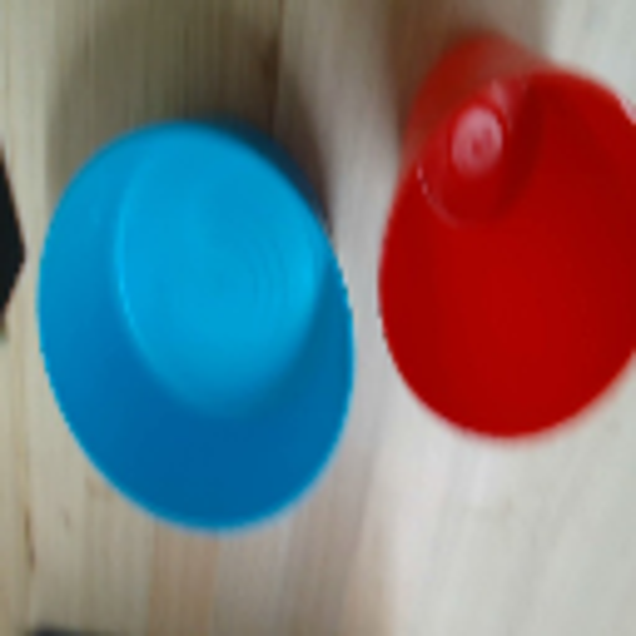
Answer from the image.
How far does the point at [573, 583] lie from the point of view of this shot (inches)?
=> 11.8
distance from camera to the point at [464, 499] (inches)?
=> 11.3
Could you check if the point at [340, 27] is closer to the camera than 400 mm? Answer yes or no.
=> yes
